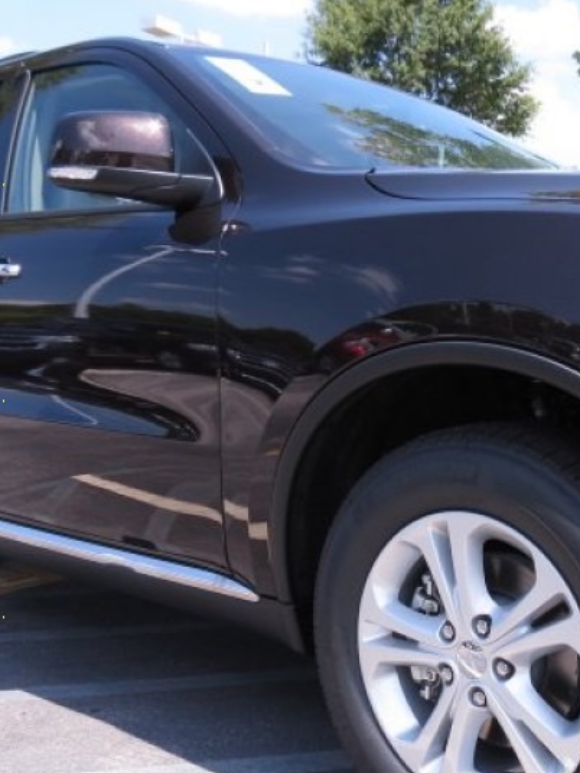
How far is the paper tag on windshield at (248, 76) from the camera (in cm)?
289.1
